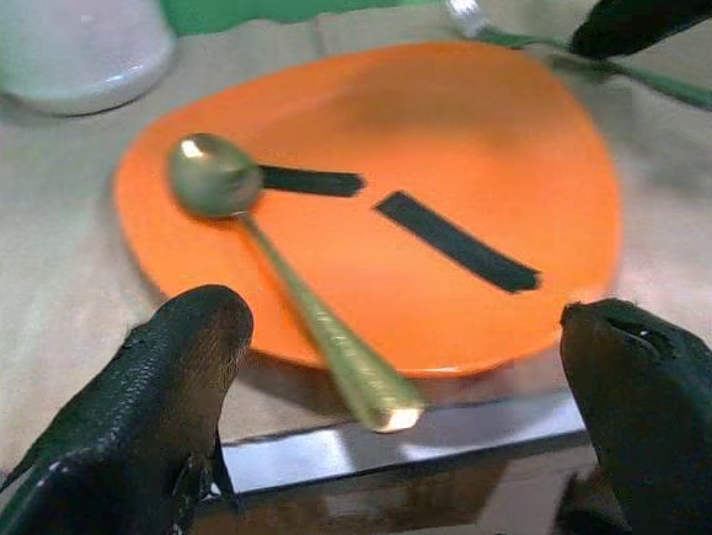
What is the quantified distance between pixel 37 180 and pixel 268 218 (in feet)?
0.452

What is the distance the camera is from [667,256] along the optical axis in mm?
211

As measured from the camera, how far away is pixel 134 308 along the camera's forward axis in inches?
8.19

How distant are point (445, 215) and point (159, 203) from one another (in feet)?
0.434

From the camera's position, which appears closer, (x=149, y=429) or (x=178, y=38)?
(x=149, y=429)

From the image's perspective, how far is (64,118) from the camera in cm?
30.7

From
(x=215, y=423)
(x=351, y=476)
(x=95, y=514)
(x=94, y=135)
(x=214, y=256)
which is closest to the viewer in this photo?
(x=95, y=514)

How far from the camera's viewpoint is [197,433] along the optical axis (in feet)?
0.248

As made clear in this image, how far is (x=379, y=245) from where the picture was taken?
0.217 metres

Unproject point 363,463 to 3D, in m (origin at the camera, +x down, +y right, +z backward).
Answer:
(0.064, 0.002, -0.164)

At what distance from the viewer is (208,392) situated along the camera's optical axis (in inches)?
3.15

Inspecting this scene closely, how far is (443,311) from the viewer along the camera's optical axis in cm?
19.0

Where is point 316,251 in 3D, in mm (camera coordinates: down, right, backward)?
(-7, -17, -217)

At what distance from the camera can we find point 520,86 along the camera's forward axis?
27.1cm

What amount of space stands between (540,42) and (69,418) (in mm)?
359

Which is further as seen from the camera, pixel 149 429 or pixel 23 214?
pixel 23 214

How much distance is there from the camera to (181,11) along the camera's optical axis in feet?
1.206

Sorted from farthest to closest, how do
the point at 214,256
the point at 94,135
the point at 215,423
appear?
the point at 94,135 → the point at 214,256 → the point at 215,423

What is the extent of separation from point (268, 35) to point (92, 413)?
0.360 metres

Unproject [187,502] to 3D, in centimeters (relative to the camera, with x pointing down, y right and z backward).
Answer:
(3.4, -2.4, -7.1)

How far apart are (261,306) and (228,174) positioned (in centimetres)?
7.4

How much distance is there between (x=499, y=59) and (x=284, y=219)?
0.160 m

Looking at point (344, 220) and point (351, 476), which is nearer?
point (351, 476)
